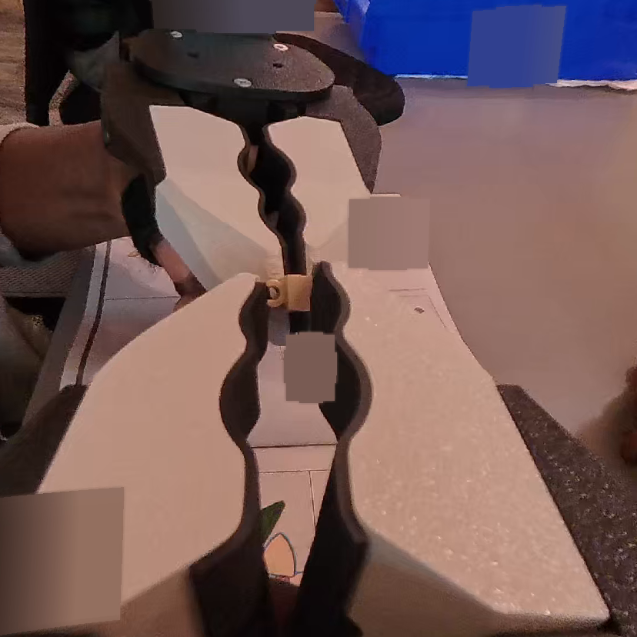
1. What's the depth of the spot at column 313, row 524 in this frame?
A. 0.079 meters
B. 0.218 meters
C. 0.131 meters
B
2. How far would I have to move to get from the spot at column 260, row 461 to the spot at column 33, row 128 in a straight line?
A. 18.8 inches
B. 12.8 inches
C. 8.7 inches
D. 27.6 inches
C
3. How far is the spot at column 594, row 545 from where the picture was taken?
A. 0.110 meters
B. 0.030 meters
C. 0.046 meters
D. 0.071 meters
D
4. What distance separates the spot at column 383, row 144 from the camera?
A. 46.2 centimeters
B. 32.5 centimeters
A
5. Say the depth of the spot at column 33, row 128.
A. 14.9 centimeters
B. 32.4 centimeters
B
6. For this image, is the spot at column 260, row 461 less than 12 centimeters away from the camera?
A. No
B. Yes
A
